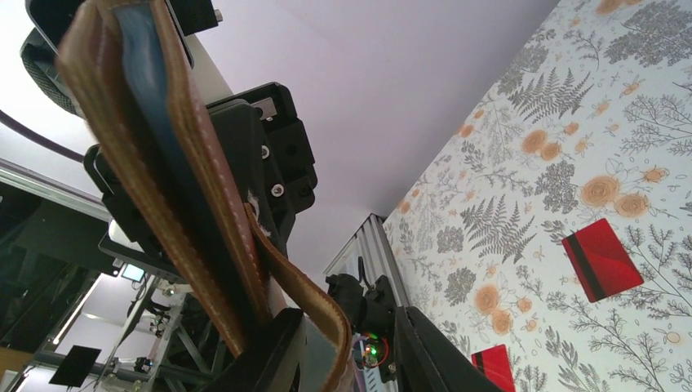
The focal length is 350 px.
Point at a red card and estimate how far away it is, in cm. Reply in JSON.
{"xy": [606, 271], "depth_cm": 36.9}
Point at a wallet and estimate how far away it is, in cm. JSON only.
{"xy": [193, 230], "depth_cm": 7.1}
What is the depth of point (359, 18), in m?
0.652
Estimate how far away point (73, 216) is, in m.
0.824
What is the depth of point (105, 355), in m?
3.108
